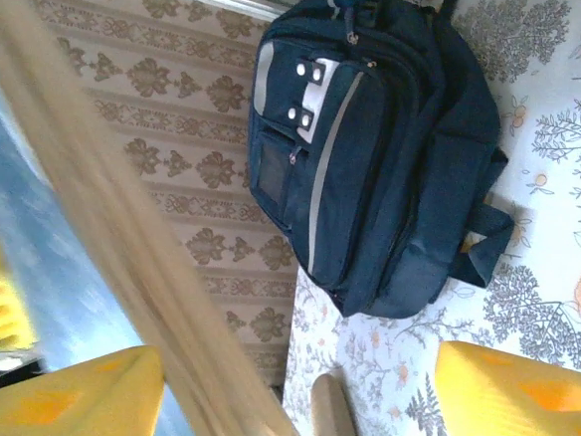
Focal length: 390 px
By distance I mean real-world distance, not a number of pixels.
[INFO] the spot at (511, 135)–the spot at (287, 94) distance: 32.7 cm
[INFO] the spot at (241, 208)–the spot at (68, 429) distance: 68.1 cm
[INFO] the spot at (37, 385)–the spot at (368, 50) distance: 40.8 cm
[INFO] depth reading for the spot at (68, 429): 5.9 cm
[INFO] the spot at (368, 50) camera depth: 40.0 cm
